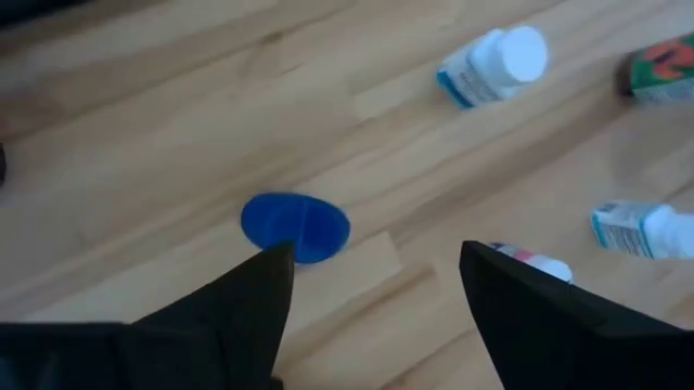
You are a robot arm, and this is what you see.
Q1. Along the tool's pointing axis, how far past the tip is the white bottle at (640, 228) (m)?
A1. 0.208 m

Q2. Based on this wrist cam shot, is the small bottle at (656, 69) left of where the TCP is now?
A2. no

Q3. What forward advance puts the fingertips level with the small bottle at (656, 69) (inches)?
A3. 10.6 in

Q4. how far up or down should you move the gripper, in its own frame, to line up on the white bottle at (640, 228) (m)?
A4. down 0.085 m

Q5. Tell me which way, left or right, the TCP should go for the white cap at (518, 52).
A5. right

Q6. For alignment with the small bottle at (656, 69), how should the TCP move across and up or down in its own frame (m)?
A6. right 0.291 m, then up 0.057 m

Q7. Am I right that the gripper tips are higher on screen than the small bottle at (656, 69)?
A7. no

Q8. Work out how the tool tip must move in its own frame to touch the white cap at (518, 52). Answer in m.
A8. right 0.109 m, then up 0.068 m, then forward 0.170 m

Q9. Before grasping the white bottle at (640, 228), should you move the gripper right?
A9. yes

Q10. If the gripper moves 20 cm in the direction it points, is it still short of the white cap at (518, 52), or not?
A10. no

